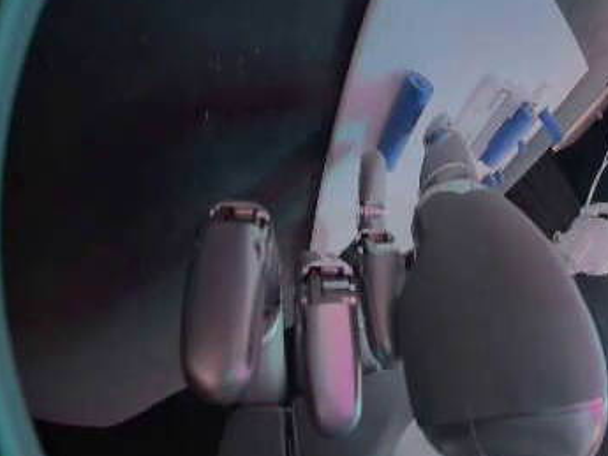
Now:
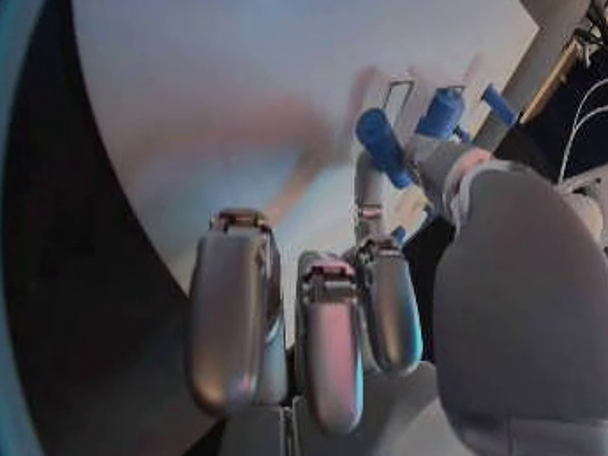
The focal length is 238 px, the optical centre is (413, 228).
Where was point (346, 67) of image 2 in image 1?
[480, 70]
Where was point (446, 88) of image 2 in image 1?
[527, 103]
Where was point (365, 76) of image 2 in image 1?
[486, 79]
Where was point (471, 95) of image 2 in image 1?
[536, 112]
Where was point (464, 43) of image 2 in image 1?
[540, 72]
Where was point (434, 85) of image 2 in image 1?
[521, 98]
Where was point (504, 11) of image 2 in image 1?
[569, 53]
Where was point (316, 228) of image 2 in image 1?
[412, 181]
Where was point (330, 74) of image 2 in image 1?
[472, 71]
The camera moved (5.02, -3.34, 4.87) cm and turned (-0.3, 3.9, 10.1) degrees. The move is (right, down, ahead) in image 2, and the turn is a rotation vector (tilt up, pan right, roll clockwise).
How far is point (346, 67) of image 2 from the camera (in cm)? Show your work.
In image 1: (480, 70)
Lens distortion: too large to triangulate
Estimated depth ≈ 9.6 cm
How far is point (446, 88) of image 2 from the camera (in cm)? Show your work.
In image 1: (527, 103)
Lens distortion: too large to triangulate
Estimated depth ≈ 13.8 cm
